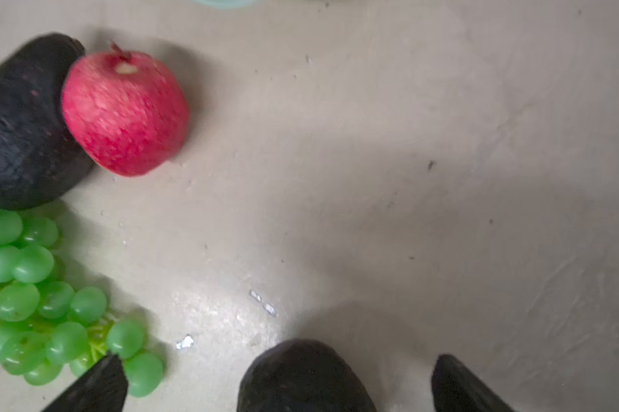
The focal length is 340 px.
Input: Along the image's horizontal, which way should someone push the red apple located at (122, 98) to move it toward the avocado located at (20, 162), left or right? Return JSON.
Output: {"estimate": "left"}
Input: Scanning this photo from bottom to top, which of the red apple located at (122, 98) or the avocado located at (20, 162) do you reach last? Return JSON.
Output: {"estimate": "the red apple"}
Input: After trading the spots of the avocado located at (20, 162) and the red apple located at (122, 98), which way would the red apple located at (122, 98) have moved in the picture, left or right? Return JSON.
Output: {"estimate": "left"}
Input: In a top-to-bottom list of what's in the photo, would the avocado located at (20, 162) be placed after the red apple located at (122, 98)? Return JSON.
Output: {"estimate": "yes"}
